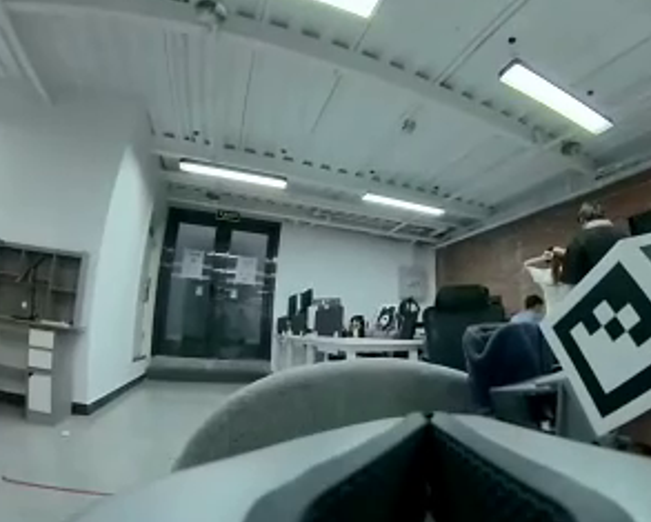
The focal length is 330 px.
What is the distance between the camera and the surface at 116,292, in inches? Roughly 130.2 in from the viewpoint.
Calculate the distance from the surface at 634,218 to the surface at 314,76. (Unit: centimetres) The distance is about 288.7 cm.
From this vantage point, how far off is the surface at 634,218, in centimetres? Close to 184.6 cm.
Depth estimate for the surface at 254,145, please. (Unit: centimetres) 393.8 cm.
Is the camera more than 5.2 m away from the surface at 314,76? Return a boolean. False
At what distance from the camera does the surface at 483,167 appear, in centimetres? It's roughly 379.4 cm from the lens.
